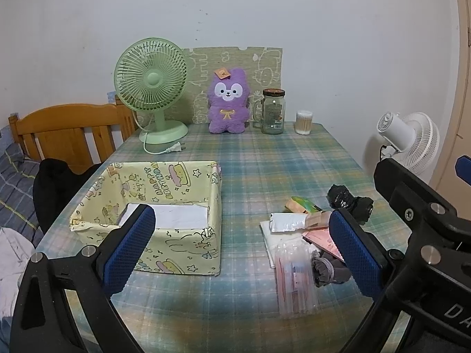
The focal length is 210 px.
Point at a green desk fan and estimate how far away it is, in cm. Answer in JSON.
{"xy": [150, 71], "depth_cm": 51.9}
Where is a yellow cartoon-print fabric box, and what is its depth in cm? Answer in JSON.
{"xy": [175, 251], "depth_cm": 22.4}
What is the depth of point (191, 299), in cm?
21.8
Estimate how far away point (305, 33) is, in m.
0.675
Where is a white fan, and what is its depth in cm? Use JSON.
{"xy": [412, 135], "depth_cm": 63.1}
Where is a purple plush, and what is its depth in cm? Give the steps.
Pixel: (227, 94)
Endpoints: (228, 77), (228, 131)
Apparent size = 131 - 77 = 54 px
Physical size: about 18.3 cm
Distance from the camera = focal length * physical size / apparent size = 210 * 18.3 / 54 = 71.2 cm
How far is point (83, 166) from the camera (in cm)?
84.9
